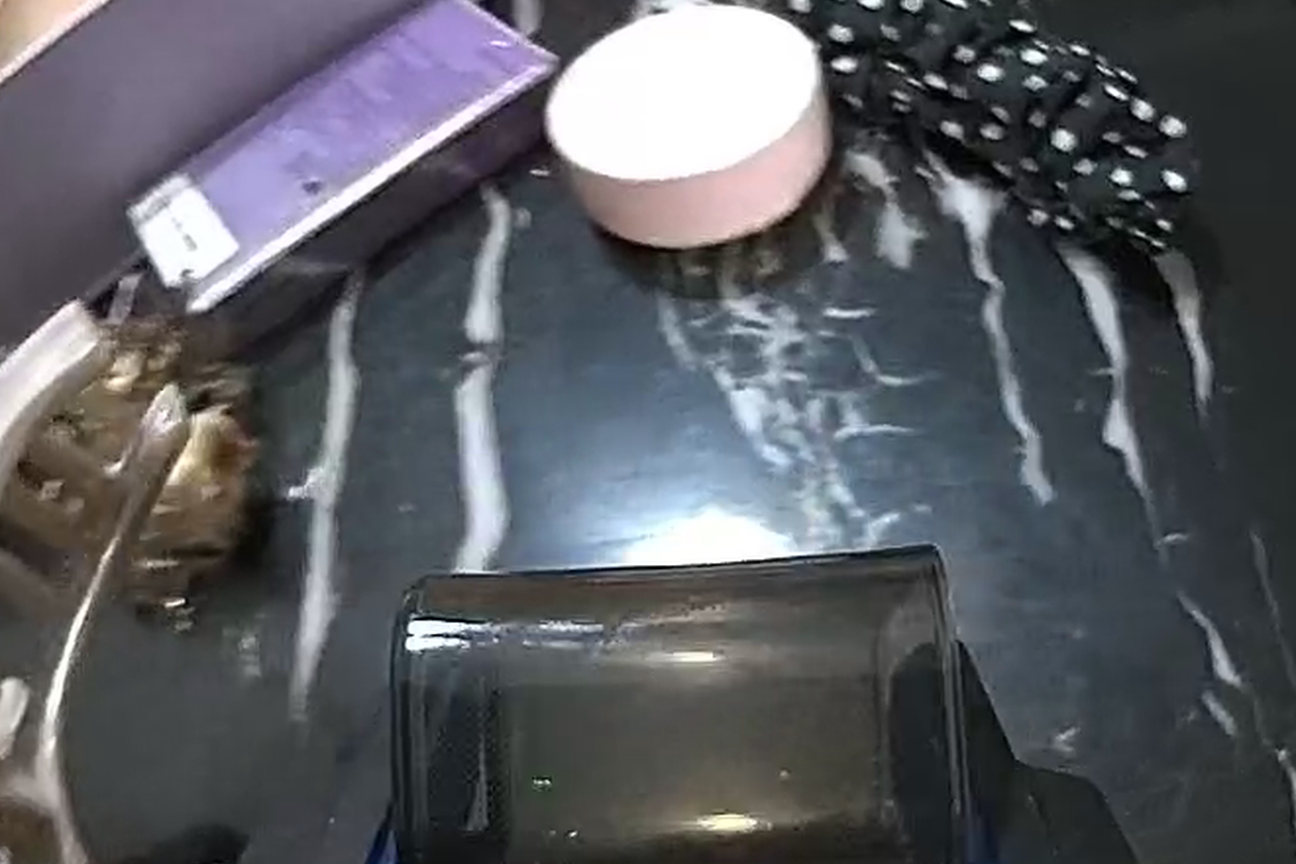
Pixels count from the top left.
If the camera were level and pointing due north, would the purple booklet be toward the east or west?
west
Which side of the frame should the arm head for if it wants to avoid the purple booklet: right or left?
right
